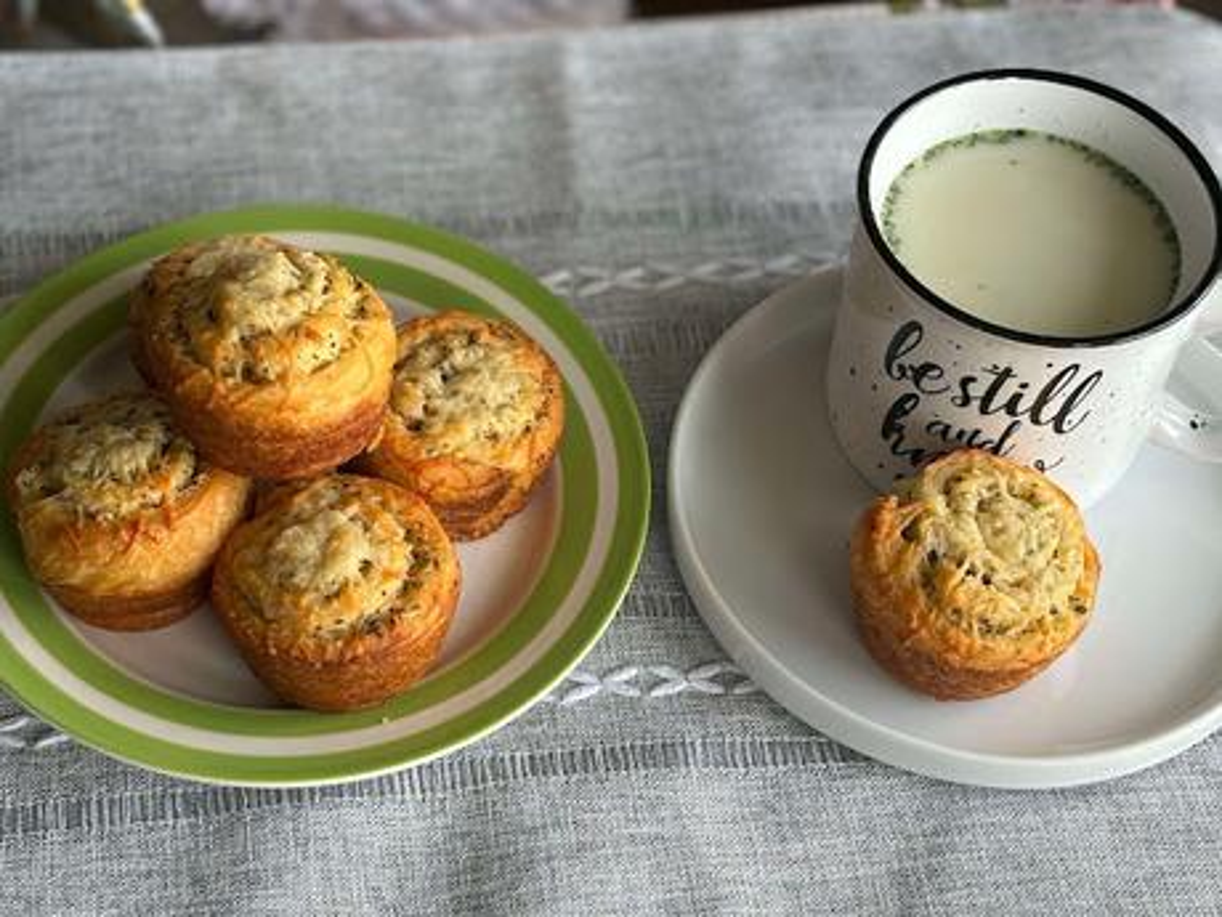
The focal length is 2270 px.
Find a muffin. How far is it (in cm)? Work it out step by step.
Pixel: (264, 354)
Endpoints: (144, 280), (381, 423)
Size in the image = √((381 − 144)² + (423 − 280)²) = 277 px
Real size ≈ 6.8 cm
Depth = focal length × real size / size in the image = 2270 × 6.8 / 277 = 55.7 cm
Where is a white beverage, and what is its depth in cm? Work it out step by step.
Pixel: (1034, 235)
Endpoints: (888, 192), (1178, 275)
Size in the image = √((1178 − 888)² + (275 − 192)²) = 302 px
Real size ≈ 8.2 cm
Depth = focal length × real size / size in the image = 2270 × 8.2 / 302 = 61.6 cm
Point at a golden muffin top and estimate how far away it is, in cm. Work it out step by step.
Pixel: (261, 309)
Endpoints: (150, 293), (389, 320)
Size in the image = √((389 − 150)² + (320 − 293)²) = 241 px
Real size ≈ 5.9 cm
Depth = focal length × real size / size in the image = 2270 × 5.9 / 241 = 55.6 cm
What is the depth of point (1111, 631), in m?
0.603
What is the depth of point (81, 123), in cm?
71.6
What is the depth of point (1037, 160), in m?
0.629
